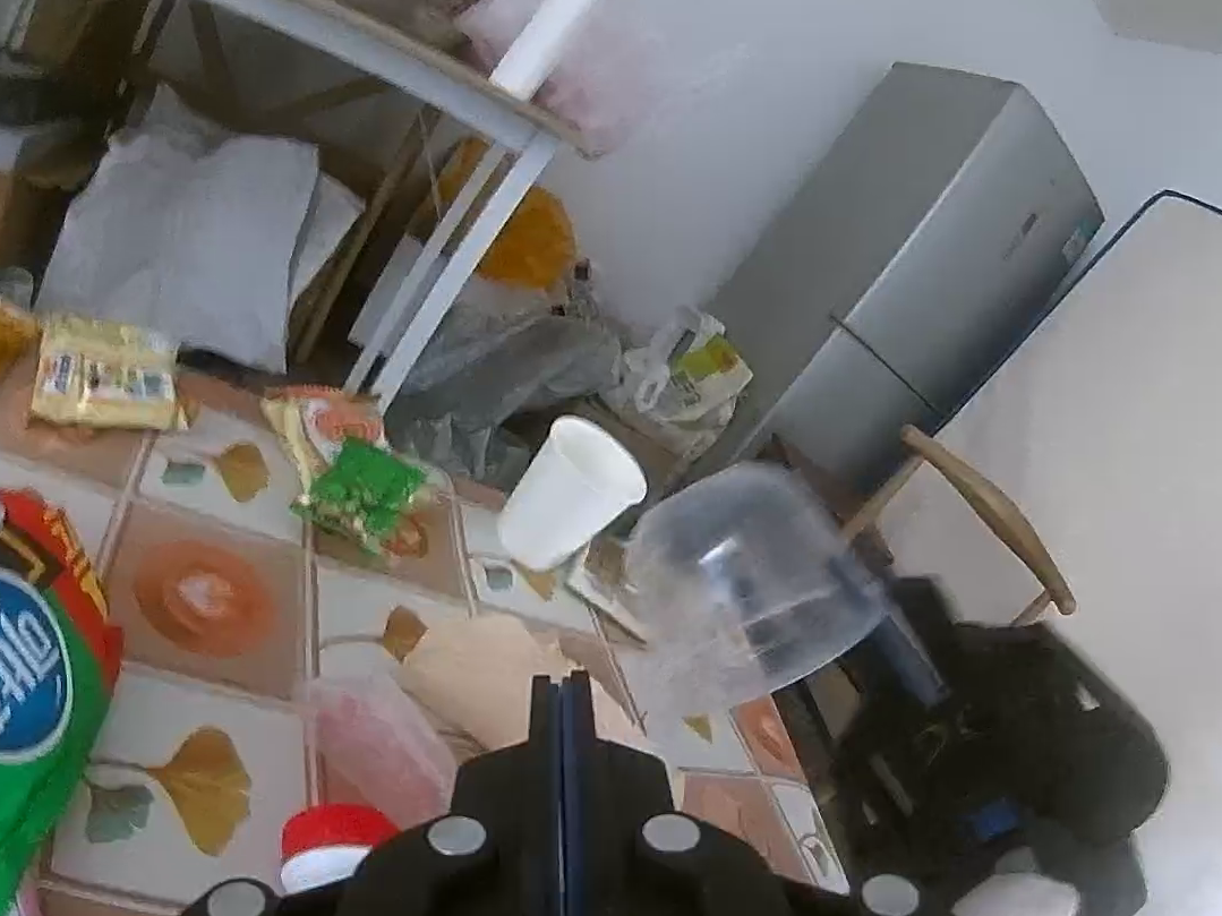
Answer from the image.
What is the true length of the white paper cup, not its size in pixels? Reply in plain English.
Around 4.0in long.
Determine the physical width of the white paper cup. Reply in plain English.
Somewhere near 2.4in.
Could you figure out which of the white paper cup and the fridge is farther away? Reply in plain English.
Looks like the fridge.
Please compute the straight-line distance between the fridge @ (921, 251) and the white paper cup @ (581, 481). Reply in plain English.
About 61.8in, straight-line.
